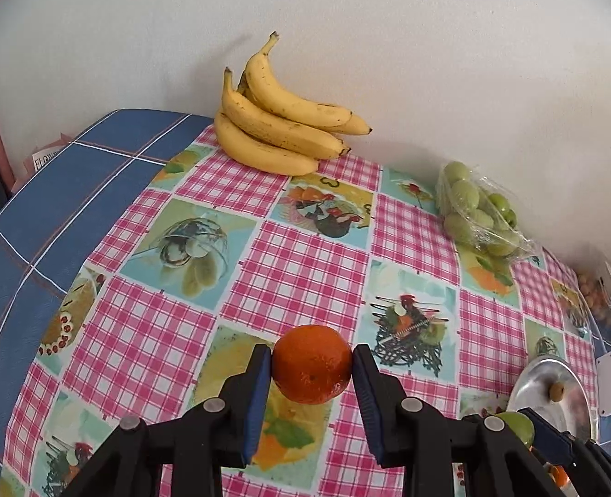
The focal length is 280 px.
- Which is nearer to us in this shot, the spot at (153, 177) or the checked tablecloth seen at (297, 268)?
- The checked tablecloth seen at (297, 268)
- Which is nearer to us in this shot, the spot at (437, 304) or the spot at (507, 184)?
- The spot at (437, 304)
- Which is nearer to us in this shot, the spot at (408, 390) or the spot at (303, 354)?
- The spot at (303, 354)
- Which is nearer to us in this shot, the spot at (129, 97) or the spot at (173, 329)?
- The spot at (173, 329)
- how far away is the spot at (303, 354) from the checked tablecloth seen at (297, 268)
No need to be exact.
- 18 cm
